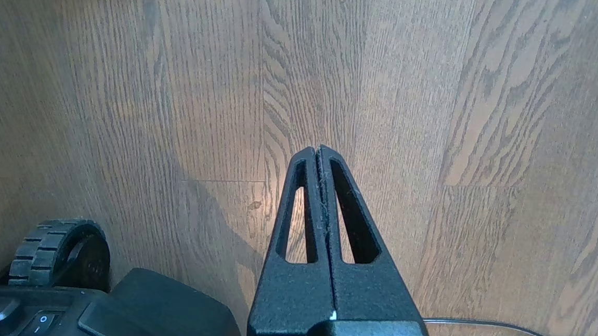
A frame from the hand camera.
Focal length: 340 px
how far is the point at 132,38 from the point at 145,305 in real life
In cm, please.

roughly 34.5 cm

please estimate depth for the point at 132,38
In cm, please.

roughly 41.2 cm

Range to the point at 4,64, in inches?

roughly 16.6 in

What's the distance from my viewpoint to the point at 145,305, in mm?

roughly 434 mm

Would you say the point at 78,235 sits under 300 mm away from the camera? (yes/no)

no

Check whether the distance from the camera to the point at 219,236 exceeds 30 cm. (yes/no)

yes

